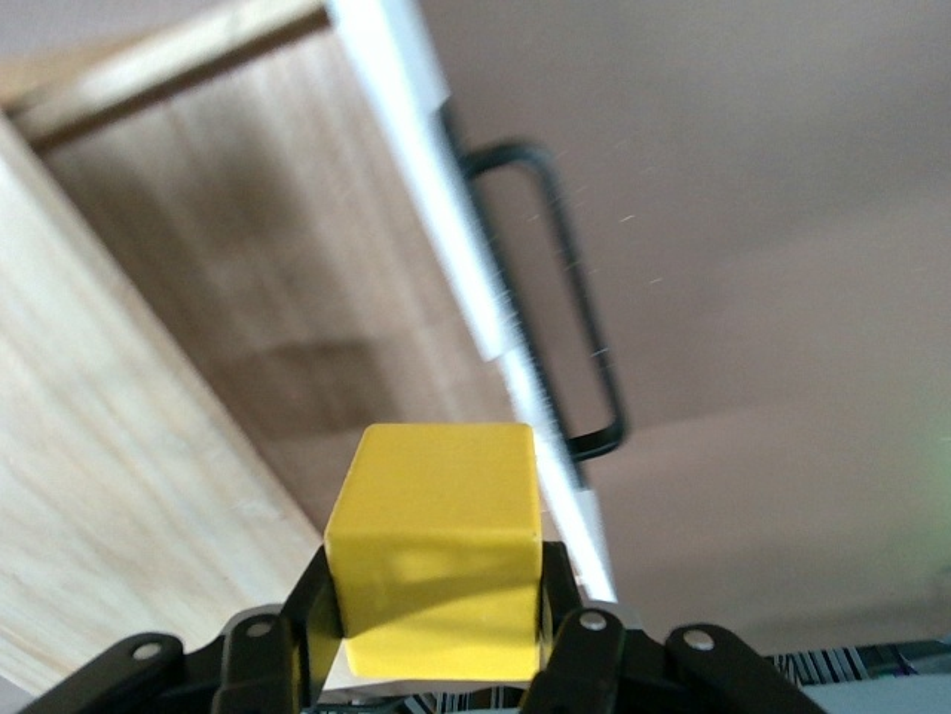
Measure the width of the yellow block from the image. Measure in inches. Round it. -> Around 2 in
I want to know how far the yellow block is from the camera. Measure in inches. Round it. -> Around 5 in
